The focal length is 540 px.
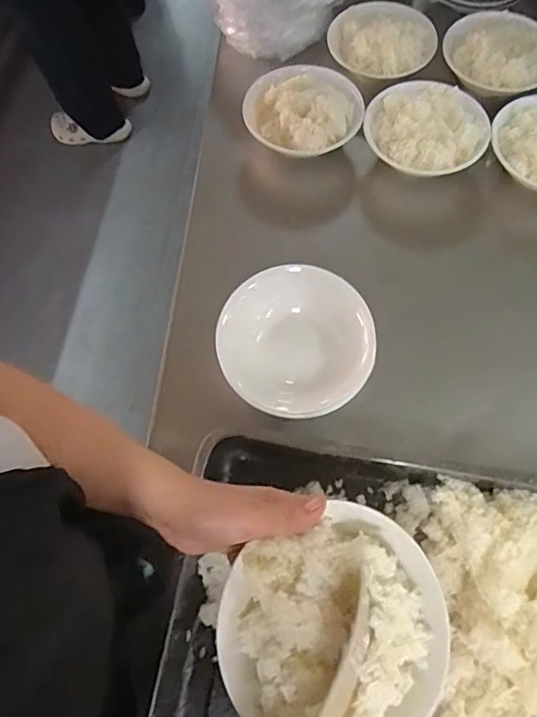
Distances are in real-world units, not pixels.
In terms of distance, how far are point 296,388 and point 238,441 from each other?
3.28 inches

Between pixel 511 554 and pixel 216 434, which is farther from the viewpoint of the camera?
pixel 216 434

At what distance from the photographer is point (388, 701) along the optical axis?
0.42 m

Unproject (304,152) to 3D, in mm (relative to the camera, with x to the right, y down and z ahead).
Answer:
(53, -296, 732)

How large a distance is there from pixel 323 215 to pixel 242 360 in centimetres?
28.9

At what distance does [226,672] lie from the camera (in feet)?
1.44

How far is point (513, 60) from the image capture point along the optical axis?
0.74 metres

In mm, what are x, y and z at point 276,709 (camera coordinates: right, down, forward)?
(6, 239, 411)

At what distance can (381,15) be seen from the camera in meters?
0.80

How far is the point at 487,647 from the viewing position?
0.49 meters

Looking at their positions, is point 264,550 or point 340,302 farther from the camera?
point 340,302

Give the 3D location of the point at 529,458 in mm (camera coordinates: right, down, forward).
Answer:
(298, 110, 623)

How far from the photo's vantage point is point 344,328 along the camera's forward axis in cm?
61.7

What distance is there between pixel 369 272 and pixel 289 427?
0.831 ft

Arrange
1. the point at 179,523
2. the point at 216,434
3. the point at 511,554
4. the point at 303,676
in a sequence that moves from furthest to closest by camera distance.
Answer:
the point at 216,434
the point at 511,554
the point at 179,523
the point at 303,676

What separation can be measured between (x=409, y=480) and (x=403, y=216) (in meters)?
0.37

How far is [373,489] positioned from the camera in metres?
0.60

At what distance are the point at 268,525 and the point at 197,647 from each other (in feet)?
0.64

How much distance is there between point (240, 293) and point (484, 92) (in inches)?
19.77

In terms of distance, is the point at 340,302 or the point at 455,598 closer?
the point at 455,598

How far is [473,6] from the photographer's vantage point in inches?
33.46

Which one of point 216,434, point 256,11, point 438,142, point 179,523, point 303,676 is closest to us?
point 303,676

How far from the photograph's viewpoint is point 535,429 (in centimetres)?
63.6
